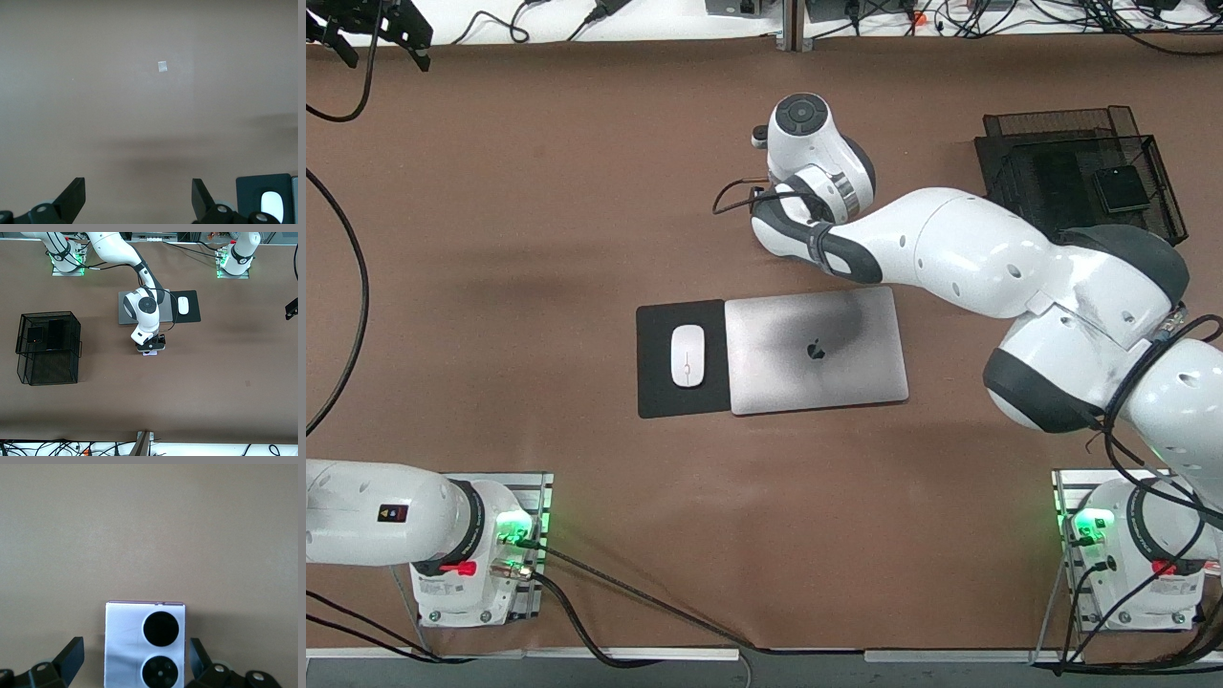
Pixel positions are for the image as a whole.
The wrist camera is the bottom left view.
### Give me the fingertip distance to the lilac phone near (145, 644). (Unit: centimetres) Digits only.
1.3

